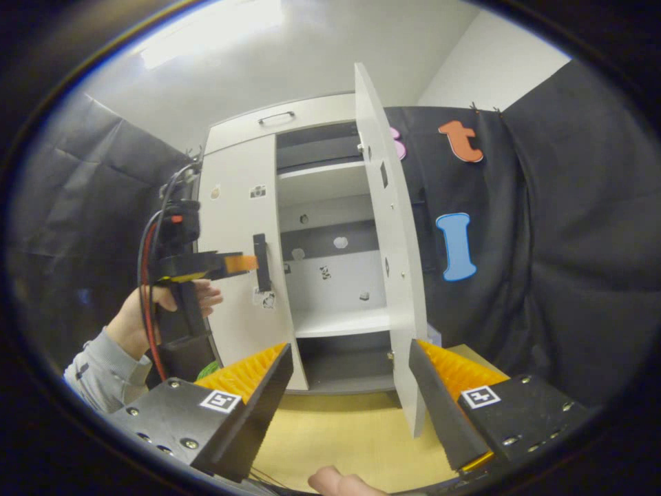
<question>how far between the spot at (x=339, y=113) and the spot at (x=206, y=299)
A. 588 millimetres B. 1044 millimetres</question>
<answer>A. 588 millimetres</answer>
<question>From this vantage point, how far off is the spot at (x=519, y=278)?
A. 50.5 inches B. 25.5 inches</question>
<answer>B. 25.5 inches</answer>
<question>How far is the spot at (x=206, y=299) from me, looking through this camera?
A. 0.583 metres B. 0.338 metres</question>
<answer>B. 0.338 metres</answer>
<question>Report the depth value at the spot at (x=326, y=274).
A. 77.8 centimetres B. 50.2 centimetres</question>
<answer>A. 77.8 centimetres</answer>
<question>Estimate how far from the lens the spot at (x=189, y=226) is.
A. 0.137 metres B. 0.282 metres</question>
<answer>B. 0.282 metres</answer>
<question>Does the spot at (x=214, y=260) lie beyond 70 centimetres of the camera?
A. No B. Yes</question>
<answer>A. No</answer>
